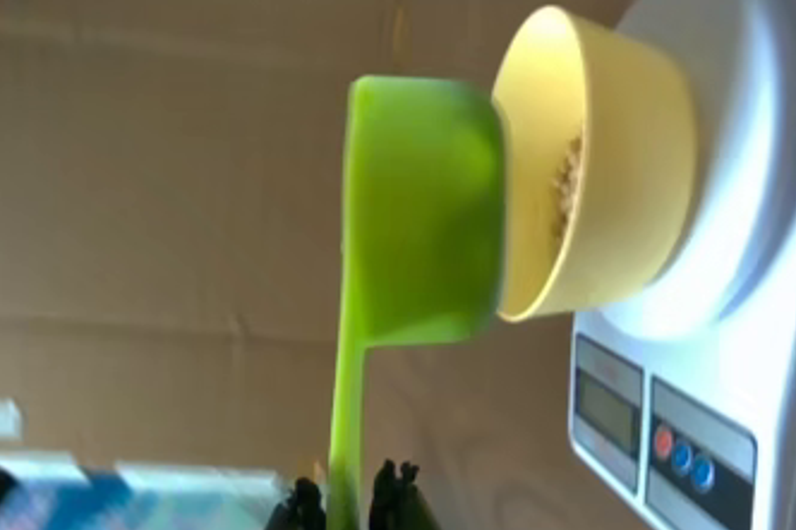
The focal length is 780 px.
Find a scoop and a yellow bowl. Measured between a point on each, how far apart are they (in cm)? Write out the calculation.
Scoop: at (423, 207), depth ≈ 11.1 cm
Yellow bowl: at (588, 87), depth ≈ 24.3 cm
Gap in the image plane ≈ 8.4 cm
Depth gap = 24.3 − 11.1 = 13.2 cm
Total distance = √(gap in the image plane² + depth gap²) = √(8.4² + 13.2²) = 15.6 cm
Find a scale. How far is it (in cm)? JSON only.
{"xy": [701, 358], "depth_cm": 27.5}
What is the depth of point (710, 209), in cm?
25.1
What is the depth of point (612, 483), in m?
0.345
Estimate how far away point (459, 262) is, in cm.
11.2
